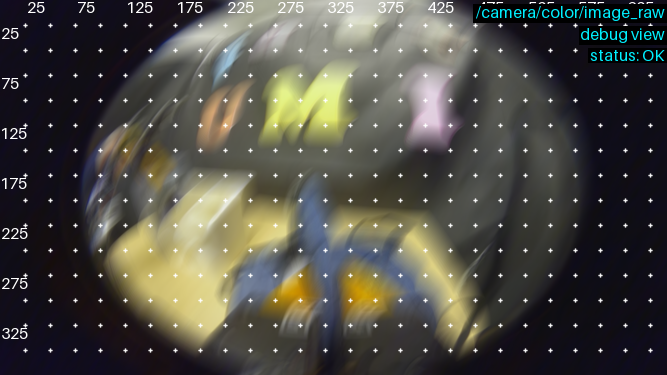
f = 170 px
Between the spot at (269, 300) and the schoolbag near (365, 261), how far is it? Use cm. 30.3 cm
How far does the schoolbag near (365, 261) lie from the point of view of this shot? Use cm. 35.1 cm
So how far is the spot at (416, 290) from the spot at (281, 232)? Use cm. 44.7 cm
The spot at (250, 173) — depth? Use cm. 65.4 cm
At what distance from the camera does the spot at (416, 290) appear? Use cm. 26.8 cm
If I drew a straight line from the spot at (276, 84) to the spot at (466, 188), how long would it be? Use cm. 85.2 cm
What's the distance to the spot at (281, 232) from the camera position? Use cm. 54.9 cm
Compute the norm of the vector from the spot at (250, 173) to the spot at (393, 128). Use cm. 57.9 cm
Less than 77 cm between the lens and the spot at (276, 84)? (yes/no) yes
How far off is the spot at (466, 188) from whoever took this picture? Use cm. 48.2 cm
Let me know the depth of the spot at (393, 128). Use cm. 48.4 cm
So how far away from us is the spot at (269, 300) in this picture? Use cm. 8.1 cm
